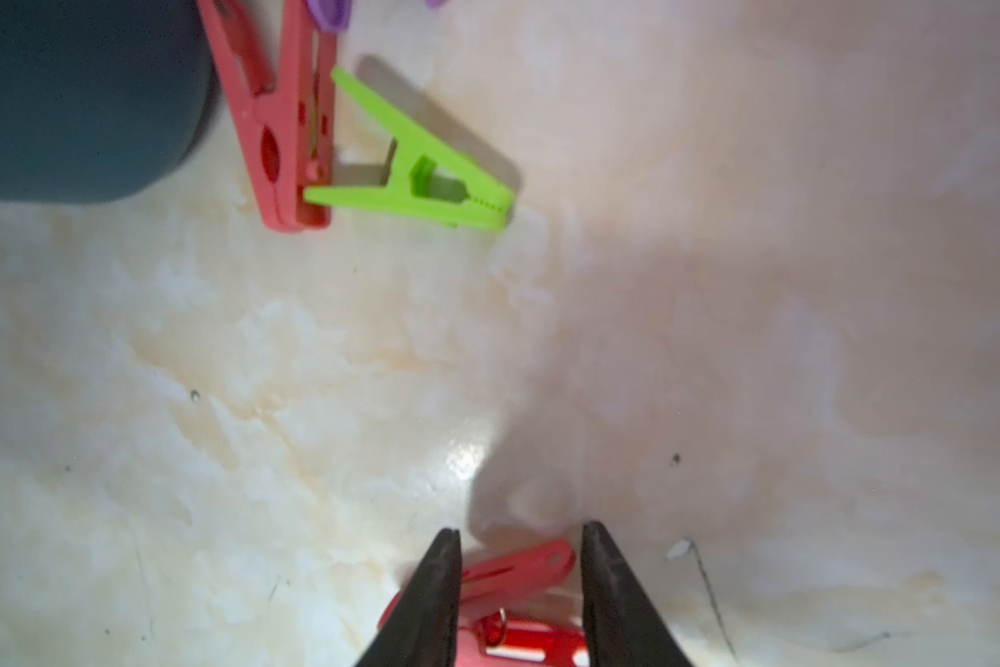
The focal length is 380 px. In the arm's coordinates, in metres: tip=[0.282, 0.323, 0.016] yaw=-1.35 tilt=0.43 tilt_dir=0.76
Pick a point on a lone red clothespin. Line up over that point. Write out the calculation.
Lone red clothespin: at (520, 571)
Where the gripper would land: (530, 545)
Error right in the picture ≈ -0.002 m
Error up in the picture ≈ -0.006 m
Picture right, in the arm's axes = (cos(yaw), sin(yaw)) = (cos(-1.35), sin(-1.35)) = (0.219, -0.976)
Picture up, in the arm's axes = (-sin(yaw), cos(yaw)) = (0.976, 0.219)
Move = error right × picture right + error up × picture up = -0.002 × (0.219, -0.976) + (-0.006) × (0.976, 0.219) = (-0.006, 0.001) m
Target = tip + move = (0.282, 0.323) + (-0.006, 0.001) = (0.276, 0.324) m
Length of the move = √((-0.006)² + 0.001²) = 0.006 m
Lined up already (within 0.02 m)? 0.006 < 0.02, so yes
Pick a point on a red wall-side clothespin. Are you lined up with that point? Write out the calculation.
Red wall-side clothespin: at (282, 131)
Where the gripper would land: (530, 545)
Error right in the picture ≈ -0.056 m
Error up in the picture ≈ 0.094 m
Picture right, in the arm's axes = (cos(yaw), sin(yaw)) = (cos(-1.35), sin(-1.35)) = (0.219, -0.976)
Picture up, in the arm's axes = (-sin(yaw), cos(yaw)) = (0.976, 0.219)
Move = error right × picture right + error up × picture up = -0.056 × (0.219, -0.976) + 0.094 × (0.976, 0.219) = (0.079, 0.075) m
Target = tip + move = (0.282, 0.323) + (0.079, 0.075) = (0.361, 0.398) m
Length of the move = √(0.079² + 0.075²) = 0.109 m
Lined up (within 0.02 m)? 0.109 ≥ 0.02, so no
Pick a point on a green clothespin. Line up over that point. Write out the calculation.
Green clothespin: at (414, 178)
Where the gripper would land: (530, 545)
Error right in the picture ≈ -0.026 m
Error up in the picture ≈ 0.085 m
Picture right, in the arm's axes = (cos(yaw), sin(yaw)) = (cos(-1.35), sin(-1.35)) = (0.219, -0.976)
Picture up, in the arm's axes = (-sin(yaw), cos(yaw)) = (0.976, 0.219)
Move = error right × picture right + error up × picture up = -0.026 × (0.219, -0.976) + 0.085 × (0.976, 0.219) = (0.077, 0.044) m
Target = tip + move = (0.282, 0.323) + (0.077, 0.044) = (0.359, 0.367) m
Length of the move = √(0.077² + 0.044²) = 0.089 m
Lined up already (within 0.02 m)? 0.089 ≥ 0.02, so no
